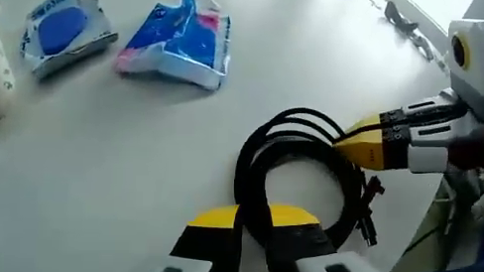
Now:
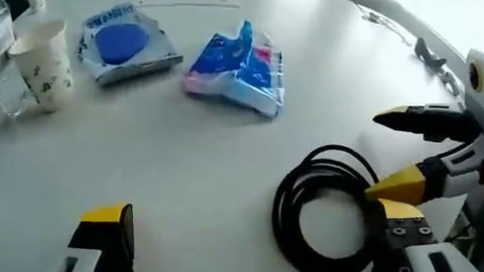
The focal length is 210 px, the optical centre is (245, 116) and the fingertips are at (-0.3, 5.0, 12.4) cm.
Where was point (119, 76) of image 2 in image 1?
[55, 67]
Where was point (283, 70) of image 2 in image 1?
[231, 36]
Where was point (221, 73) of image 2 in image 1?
[150, 47]
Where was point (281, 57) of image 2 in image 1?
[229, 21]
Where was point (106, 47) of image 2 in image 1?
[46, 37]
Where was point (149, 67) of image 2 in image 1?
[82, 51]
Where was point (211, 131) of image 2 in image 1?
[148, 112]
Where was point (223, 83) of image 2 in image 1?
[154, 57]
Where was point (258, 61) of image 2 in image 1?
[202, 28]
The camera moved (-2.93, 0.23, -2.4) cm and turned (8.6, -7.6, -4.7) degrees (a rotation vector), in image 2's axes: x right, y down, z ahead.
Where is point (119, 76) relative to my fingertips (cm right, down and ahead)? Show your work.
Same point in image 1: (55, 67)
Lens distortion: too large to triangulate
Depth: about 19.4 cm
Right of the camera: about -13.6 cm
Down from the camera: about -4.2 cm
From the fingertips = (right, down, depth) - fingertips = (-13.6, -4.2, 19.4) - (-0.3, 5.0, 12.4) = (-13.3, -9.2, 7.0) cm
Is that point where the fingertips would close? no
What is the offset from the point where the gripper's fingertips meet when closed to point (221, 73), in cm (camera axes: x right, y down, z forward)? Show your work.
Same point in image 1: (150, 47)
Lens distortion: too large to triangulate
Depth: about 18.9 cm
Right of the camera = (x - centre x) * depth / focal length = (221 - 245) * 18.9 / 210 = -2.2 cm
Down from the camera = (y - centre y) * depth / focal length = (73 - 116) * 18.9 / 210 = -3.9 cm
From the fingertips = (right, down, depth) - fingertips = (-2.2, -3.9, 18.9) - (-0.3, 5.0, 12.4) = (-1.9, -8.9, 6.5) cm
Is that point where the fingertips would close? no
